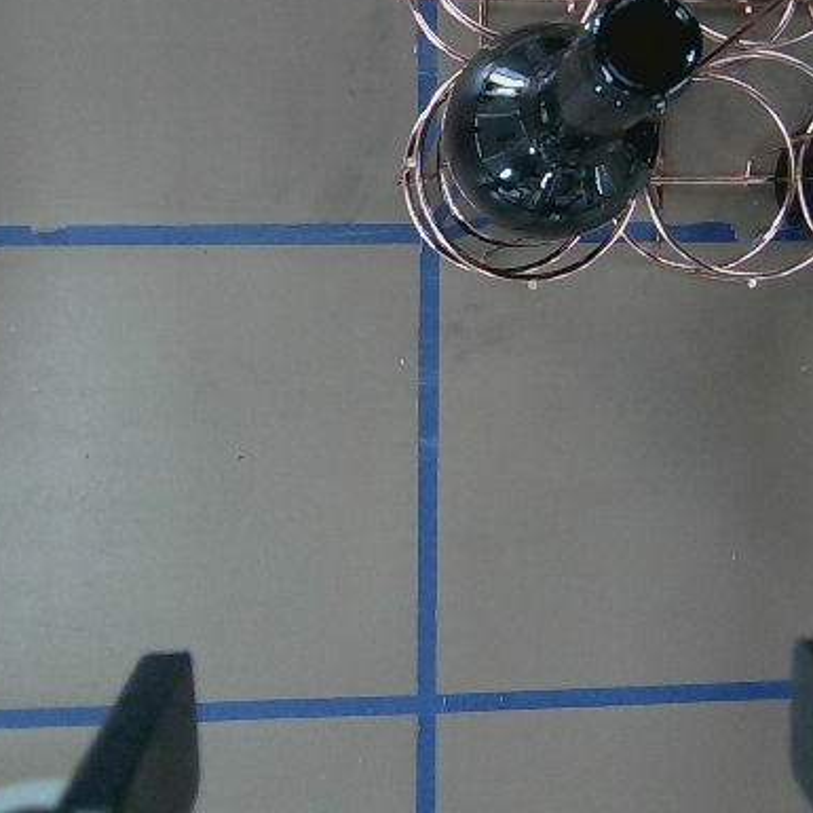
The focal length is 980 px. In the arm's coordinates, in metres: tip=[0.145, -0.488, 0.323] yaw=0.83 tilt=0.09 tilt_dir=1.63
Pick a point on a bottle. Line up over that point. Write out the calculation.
Bottle: pixel (552, 115)
Where the gripper would land: (400, 407)
Offset right in the image ≈ 0.037 m
Offset up in the image ≈ 0.109 m
Image right, in the arm's axes = (cos(yaw), sin(yaw)) = (cos(0.83), sin(0.83)) = (0.675, 0.738)
Image up, in the arm's axes = (-sin(yaw), cos(yaw)) = (-0.738, 0.675)
Move = offset right * image right + offset up * image up = 0.037 * (0.675, 0.738) + 0.109 * (-0.738, 0.675) = (-0.055, 0.101) m
Goal = tip + move = (0.145, -0.488) + (-0.055, 0.101) = (0.090, -0.387) m
Length of the move = sqrt((-0.055)^2 + 0.101^2) = 0.115 m
Lined up already (within 0.02 m)? 0.115 >= 0.02, so no
